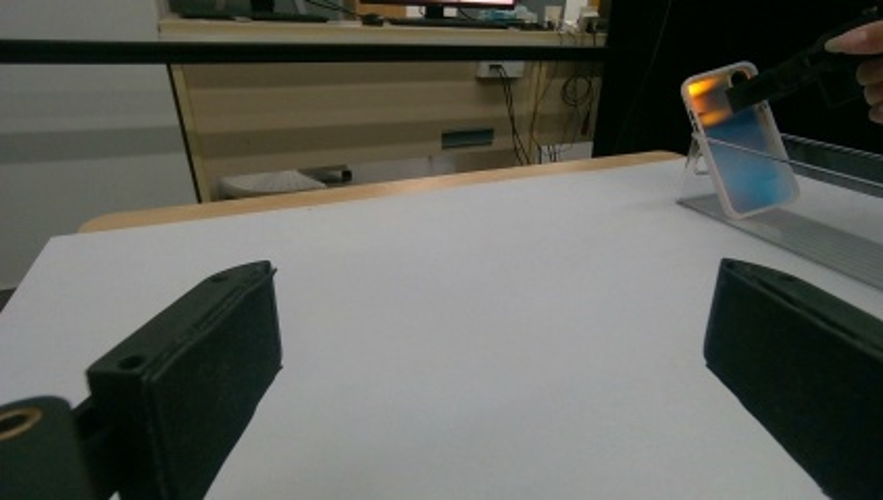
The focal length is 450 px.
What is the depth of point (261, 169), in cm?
138.7
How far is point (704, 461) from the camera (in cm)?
19.4
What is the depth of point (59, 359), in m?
0.235
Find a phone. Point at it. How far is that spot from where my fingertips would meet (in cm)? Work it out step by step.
Where the fingertips would meet: at (480, 280), depth ≈ 11.4 cm
Phone: at (754, 182), depth ≈ 41.7 cm
Ahead = object depth - fingertip depth = 41.7 - 11.4 = 30.3 cm
Right of the fingertips ≈ 28.1 cm
Down from the fingertips ≈ -7.1 cm
Distance = sqrt(ahead^2 + right^2 + down^2) = sqrt(30.3^2 + 28.1^2 + (-7.1)^2) = 41.9 cm
